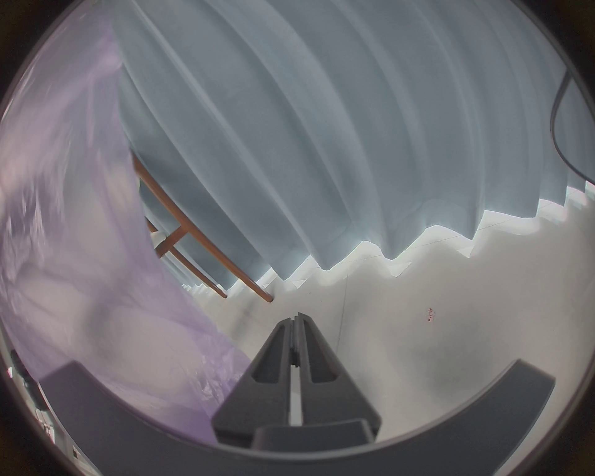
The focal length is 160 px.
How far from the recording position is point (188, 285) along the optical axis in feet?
3.619

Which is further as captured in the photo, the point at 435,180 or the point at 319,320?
the point at 319,320

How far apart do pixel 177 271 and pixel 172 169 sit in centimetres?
83.5

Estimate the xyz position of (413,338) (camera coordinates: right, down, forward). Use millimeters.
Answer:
(254, 216, 267)

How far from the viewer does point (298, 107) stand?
0.303m

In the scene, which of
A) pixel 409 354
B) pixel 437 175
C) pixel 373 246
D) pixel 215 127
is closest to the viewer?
pixel 409 354

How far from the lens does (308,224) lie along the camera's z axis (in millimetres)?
464

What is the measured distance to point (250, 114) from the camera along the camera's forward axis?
31.8cm

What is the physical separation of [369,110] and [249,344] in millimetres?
747

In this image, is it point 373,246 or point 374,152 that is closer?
point 374,152

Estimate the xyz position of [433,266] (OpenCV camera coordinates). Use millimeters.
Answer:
(382, 77, 364)

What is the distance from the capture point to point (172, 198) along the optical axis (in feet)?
1.641

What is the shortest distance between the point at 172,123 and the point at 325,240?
59.2cm

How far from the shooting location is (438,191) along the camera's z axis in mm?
322

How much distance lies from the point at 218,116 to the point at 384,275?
628mm

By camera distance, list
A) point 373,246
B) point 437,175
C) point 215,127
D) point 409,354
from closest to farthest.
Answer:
point 409,354
point 437,175
point 215,127
point 373,246

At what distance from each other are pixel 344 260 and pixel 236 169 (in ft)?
1.507

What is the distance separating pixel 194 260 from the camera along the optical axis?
66.6 centimetres

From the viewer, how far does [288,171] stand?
1.301 feet

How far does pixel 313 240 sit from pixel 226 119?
15.87 inches

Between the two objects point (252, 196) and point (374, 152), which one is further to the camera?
point (252, 196)

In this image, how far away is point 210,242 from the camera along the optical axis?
17.45 inches

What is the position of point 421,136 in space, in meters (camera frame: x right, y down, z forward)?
(0.279, -0.229, 0.266)
